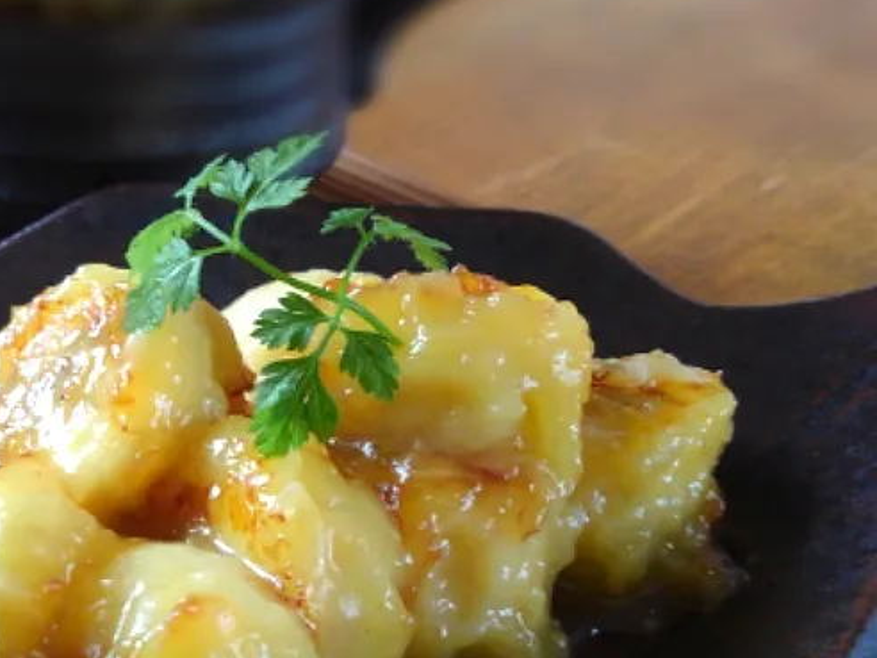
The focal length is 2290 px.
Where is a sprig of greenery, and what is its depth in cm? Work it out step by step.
Position in the image: (296, 309)
Edges: (189, 180), (382, 398)
Span in pixels = sqrt((382 - 189)^2 + (398 - 180)^2) = 291 px
Actual span ≈ 2.8 cm
Distance from the camera = focal length * actual span / span in pixels = 2290 * 2.8 / 291 = 22.0 cm
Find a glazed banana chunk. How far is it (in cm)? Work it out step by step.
Position in the image: (467, 368)
Edges: (239, 332), (585, 389)
Span in pixels = sqrt((585 - 239)^2 + (389 - 332)^2) = 351 px
Actual span ≈ 3.4 cm
Distance from the camera = focal length * actual span / span in pixels = 2290 * 3.4 / 351 = 22.2 cm
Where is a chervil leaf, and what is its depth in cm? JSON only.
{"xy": [291, 405], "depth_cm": 21.5}
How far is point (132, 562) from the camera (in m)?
0.209
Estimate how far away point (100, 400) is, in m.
0.222
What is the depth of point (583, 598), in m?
0.239
